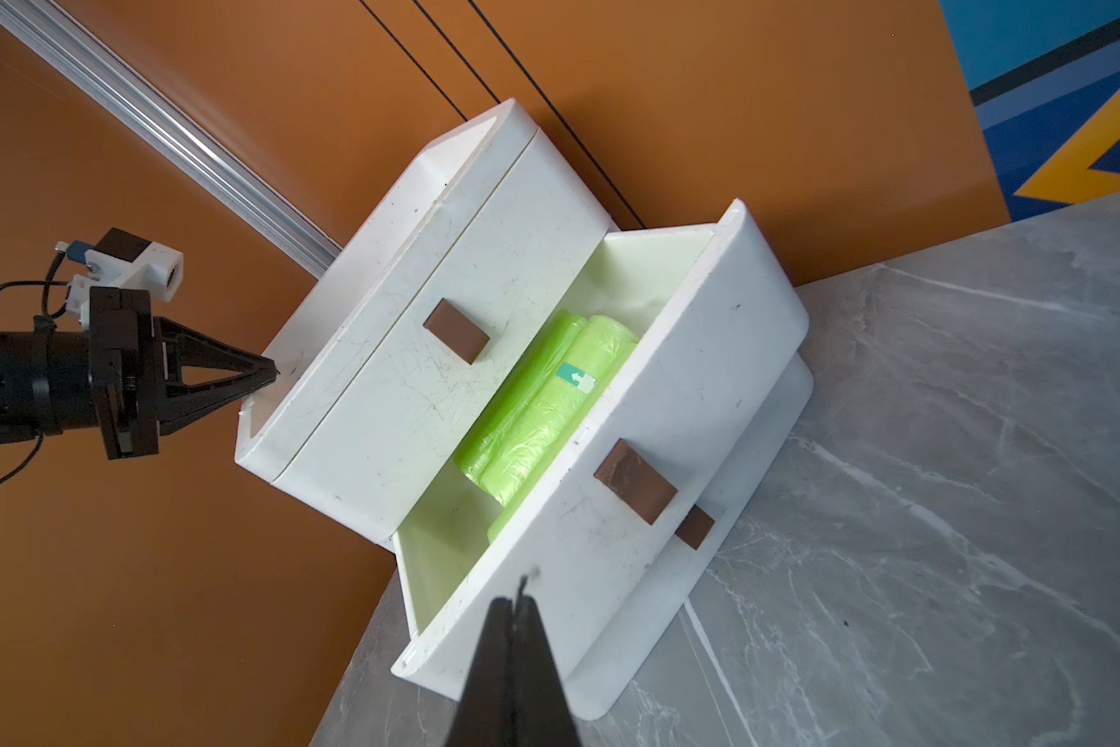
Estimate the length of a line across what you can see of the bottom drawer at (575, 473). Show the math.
True span: about 25.6 cm
Edge pixels: (425, 686), (754, 223)
Apparent span = sqrt((754 - 425)^2 + (686 - 223)^2) = 568 px
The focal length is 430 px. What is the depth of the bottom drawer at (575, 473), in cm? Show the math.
Distance from the camera = focal length * true span / apparent span = 430 * 25.6 / 568 = 19.4 cm
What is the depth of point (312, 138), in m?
0.49
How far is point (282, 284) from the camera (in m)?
0.62
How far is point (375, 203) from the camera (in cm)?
52.9
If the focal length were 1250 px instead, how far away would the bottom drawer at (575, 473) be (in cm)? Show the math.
Distance from the camera = focal length * true span / apparent span = 1250 * 25.6 / 568 = 56.3 cm
